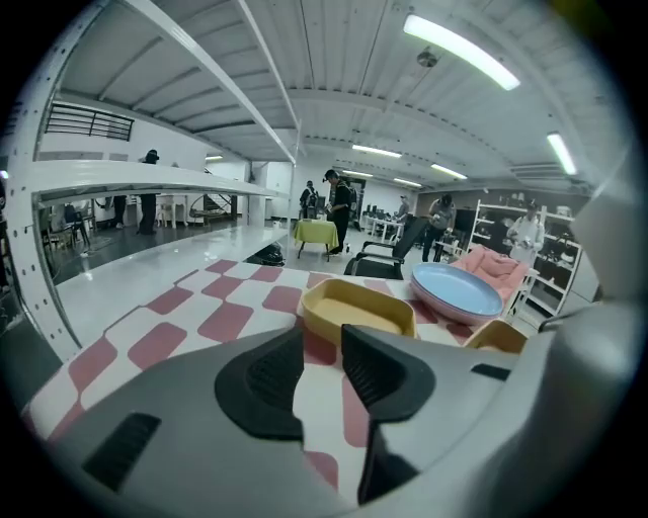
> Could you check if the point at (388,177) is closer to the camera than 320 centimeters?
no
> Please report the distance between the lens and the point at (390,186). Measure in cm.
The point at (390,186) sits about 490.9 centimeters away.
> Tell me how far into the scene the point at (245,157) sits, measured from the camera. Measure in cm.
I'd estimate 147.5 centimeters.
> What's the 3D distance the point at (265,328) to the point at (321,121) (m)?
Best guess: 4.001 meters.
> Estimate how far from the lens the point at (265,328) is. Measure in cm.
Somewhere near 20.9 centimeters.
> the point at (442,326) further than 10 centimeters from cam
yes
